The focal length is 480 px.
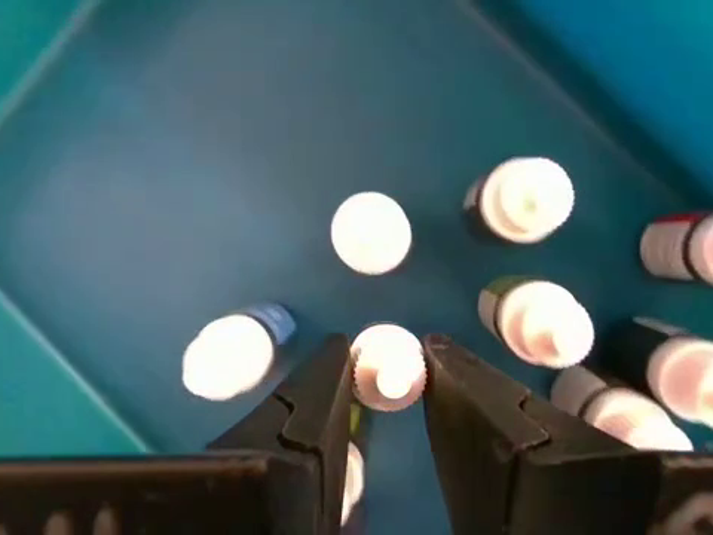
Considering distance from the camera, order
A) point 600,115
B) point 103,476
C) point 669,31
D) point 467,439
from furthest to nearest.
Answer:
1. point 600,115
2. point 669,31
3. point 467,439
4. point 103,476

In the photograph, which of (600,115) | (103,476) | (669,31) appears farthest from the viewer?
(600,115)

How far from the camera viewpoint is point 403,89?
0.463 ft

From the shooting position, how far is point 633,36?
0.11 metres

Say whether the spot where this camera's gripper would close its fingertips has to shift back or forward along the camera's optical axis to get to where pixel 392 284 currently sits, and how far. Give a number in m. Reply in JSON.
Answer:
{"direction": "forward", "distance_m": 0.035}

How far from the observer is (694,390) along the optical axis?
100 millimetres

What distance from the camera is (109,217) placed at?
152mm

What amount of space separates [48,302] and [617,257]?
0.580ft

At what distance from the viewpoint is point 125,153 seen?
0.15 meters

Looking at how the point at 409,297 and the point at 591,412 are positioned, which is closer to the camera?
the point at 591,412

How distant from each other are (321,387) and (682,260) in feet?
0.30

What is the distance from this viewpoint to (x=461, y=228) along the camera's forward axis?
0.14 metres

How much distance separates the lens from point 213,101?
0.15 meters

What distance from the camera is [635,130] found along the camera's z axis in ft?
0.43

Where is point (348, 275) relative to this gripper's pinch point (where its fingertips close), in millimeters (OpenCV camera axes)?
(-10, -16, 36)

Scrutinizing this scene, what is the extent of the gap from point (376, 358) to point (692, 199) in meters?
0.10

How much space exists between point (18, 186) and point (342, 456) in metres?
0.14

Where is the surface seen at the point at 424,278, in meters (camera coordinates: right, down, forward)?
(0.020, 0.003, 0.143)

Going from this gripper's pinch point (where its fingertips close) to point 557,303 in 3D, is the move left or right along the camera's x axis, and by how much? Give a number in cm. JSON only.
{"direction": "right", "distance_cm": 3.5}

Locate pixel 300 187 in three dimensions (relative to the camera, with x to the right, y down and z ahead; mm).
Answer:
(-17, -24, 146)

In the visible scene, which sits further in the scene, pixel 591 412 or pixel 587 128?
pixel 587 128

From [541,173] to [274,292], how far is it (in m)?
0.09

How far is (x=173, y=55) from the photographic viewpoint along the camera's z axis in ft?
0.48

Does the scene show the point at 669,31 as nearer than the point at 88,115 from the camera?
Yes

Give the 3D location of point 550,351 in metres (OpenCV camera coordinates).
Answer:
(0.040, 0.017, 0.101)

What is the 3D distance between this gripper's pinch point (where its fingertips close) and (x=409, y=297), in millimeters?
37
